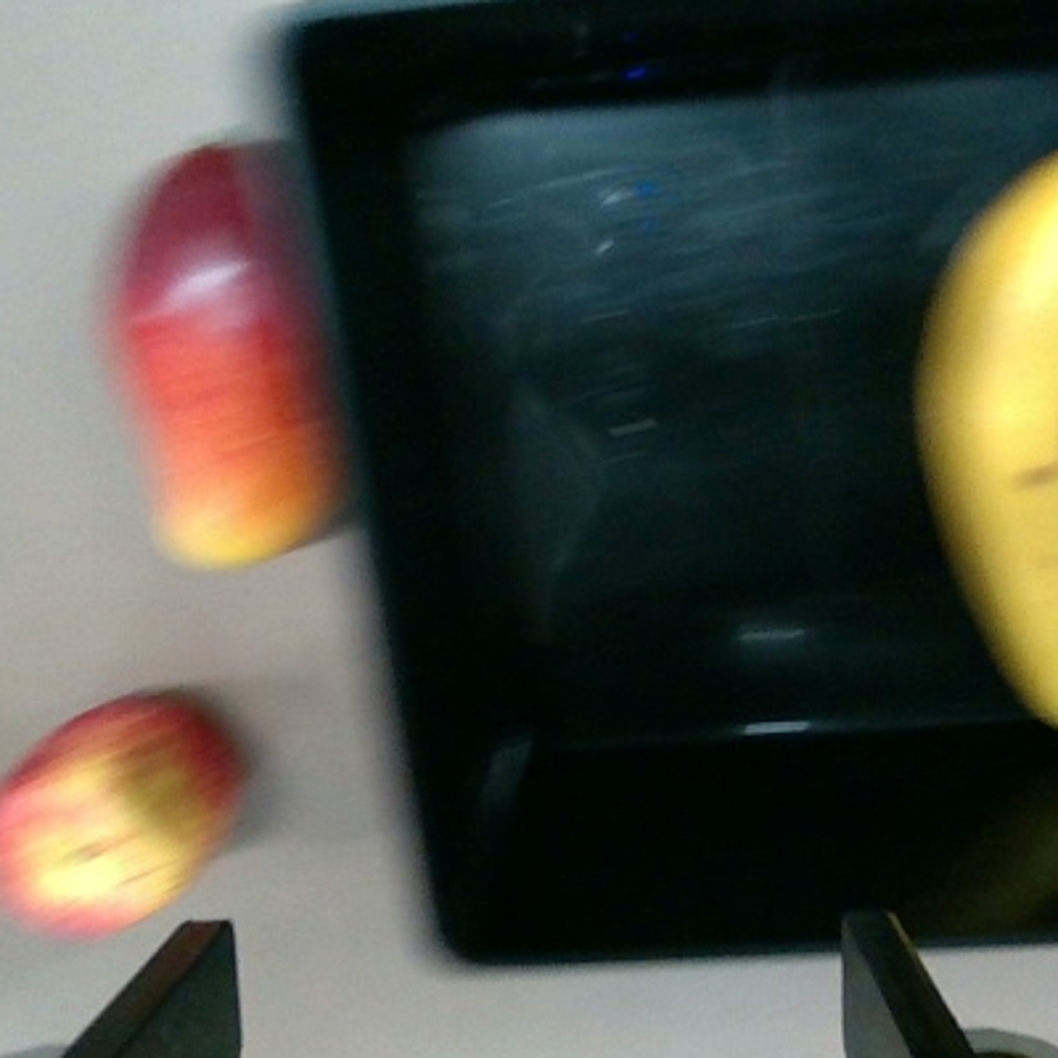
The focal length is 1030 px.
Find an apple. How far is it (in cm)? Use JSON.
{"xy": [101, 829], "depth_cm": 31.7}
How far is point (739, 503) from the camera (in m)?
0.337
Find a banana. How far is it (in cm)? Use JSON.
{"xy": [1040, 276], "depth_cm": 27.5}
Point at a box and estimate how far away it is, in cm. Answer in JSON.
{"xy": [641, 215], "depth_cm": 30.6}
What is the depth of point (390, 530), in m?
0.262
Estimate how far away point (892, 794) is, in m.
0.331
